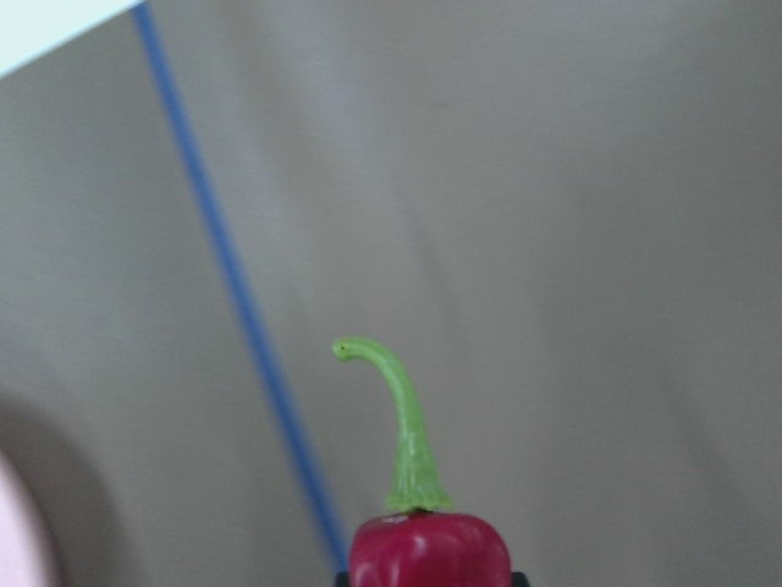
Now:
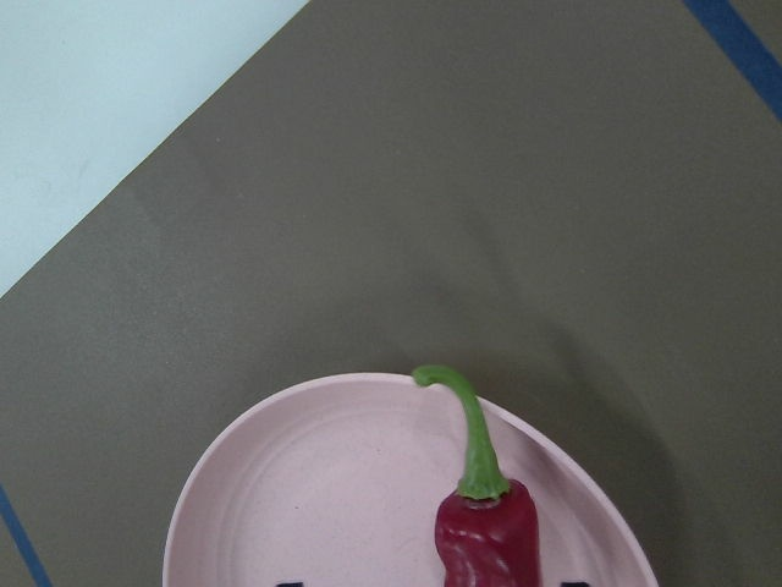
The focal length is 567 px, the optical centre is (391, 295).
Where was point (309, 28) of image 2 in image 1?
out of view
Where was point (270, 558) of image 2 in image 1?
out of view
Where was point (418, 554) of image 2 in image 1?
out of view
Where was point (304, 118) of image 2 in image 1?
out of view
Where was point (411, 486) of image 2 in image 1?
out of view
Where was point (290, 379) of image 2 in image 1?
out of view
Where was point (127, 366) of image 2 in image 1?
out of view
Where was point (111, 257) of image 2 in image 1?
out of view
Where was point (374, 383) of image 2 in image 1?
out of view
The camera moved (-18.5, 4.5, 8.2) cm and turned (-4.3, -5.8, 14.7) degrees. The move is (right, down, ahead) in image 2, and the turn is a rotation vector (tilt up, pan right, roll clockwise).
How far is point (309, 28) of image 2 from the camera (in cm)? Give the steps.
Same point in image 1: out of view, so can't triangulate
Depth by eye ≈ 24.1 cm
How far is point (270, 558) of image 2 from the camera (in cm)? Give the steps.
Same point in image 1: out of view, so can't triangulate
Depth by eye ≈ 25.2 cm
